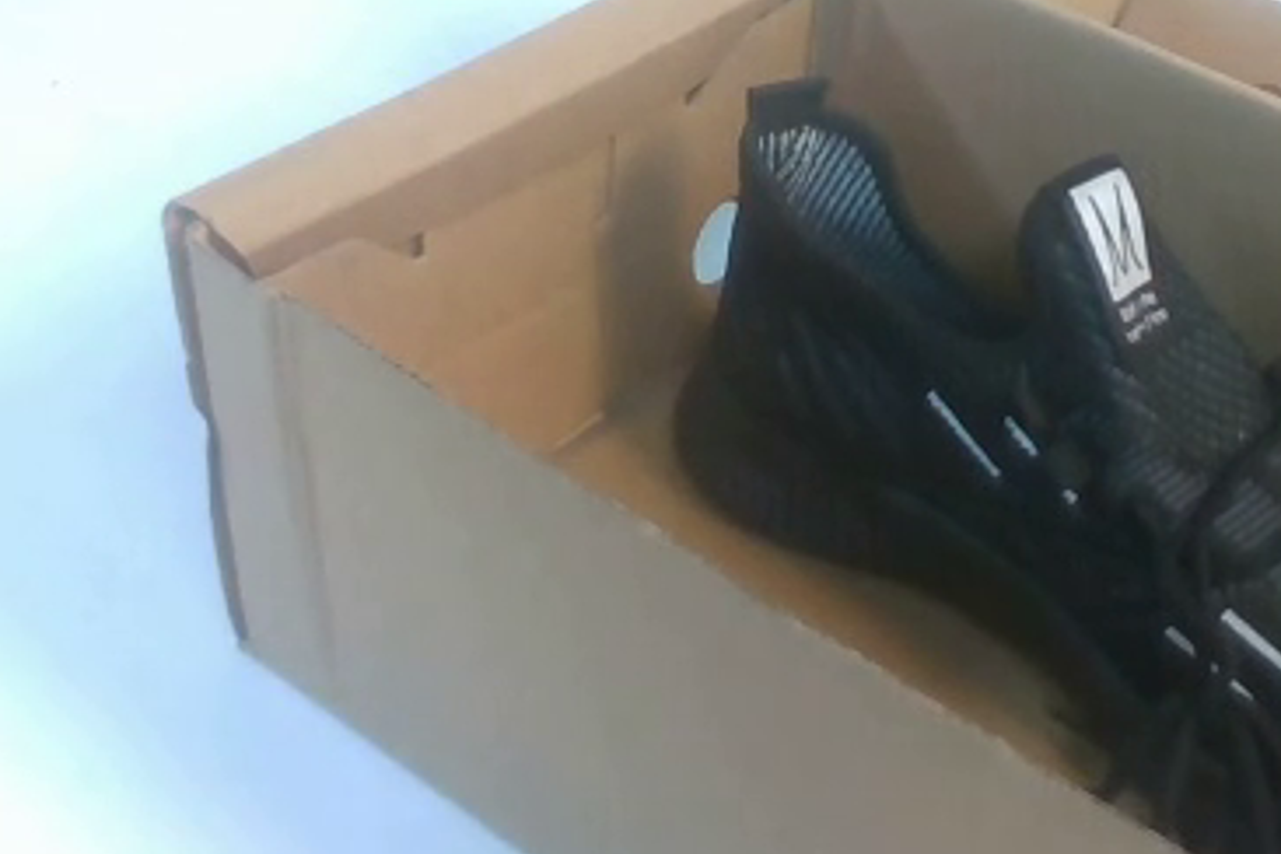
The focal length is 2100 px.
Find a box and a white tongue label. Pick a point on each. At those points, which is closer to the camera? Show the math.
Box: at (782, 761), depth: about 37.9 cm
White tongue label: at (1107, 208), depth: about 48.3 cm
Compare the depths: 37.9 < 48.3
Answer: box
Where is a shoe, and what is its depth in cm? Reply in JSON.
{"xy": [1076, 463], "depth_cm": 47.7}
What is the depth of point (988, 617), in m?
0.53
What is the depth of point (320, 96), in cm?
71.1
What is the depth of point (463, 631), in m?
0.43
